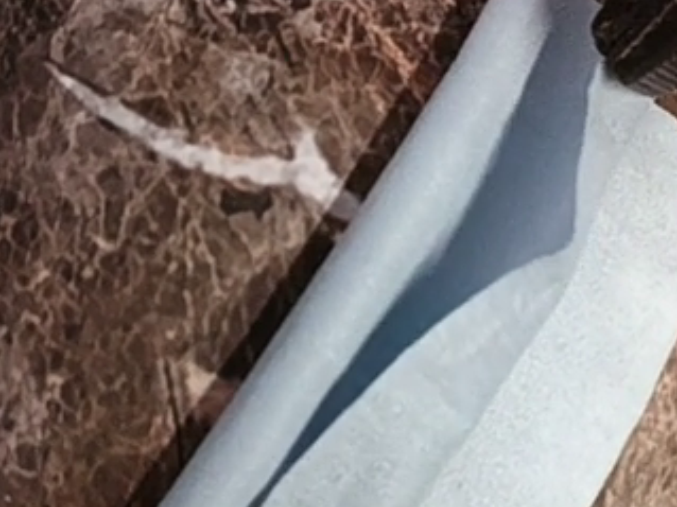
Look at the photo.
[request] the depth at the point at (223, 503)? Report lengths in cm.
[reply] About 10.4 centimeters.
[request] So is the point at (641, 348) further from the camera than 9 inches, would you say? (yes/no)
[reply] no
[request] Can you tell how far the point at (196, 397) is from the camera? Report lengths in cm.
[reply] Somewhere near 11.3 centimeters.
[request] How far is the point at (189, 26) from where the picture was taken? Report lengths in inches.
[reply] Somewhere near 4.8 inches.
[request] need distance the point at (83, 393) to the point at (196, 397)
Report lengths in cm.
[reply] It comes to 1.8 centimeters.
